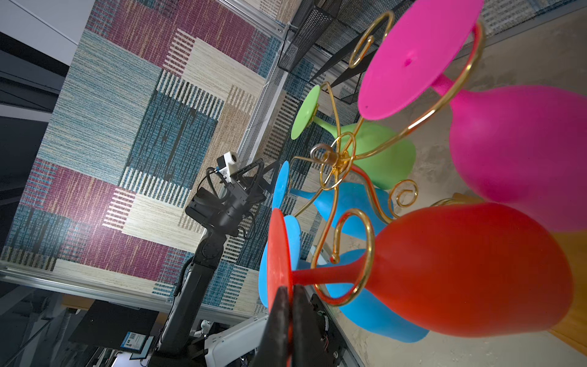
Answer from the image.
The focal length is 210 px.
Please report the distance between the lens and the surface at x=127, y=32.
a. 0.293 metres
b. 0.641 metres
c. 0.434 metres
b. 0.641 metres

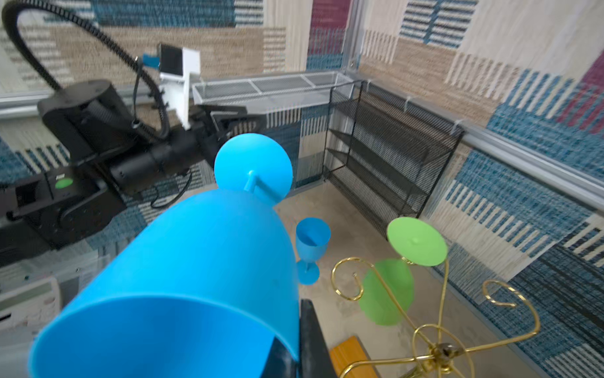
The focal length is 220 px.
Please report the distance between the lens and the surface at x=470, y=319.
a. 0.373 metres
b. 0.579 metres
b. 0.579 metres

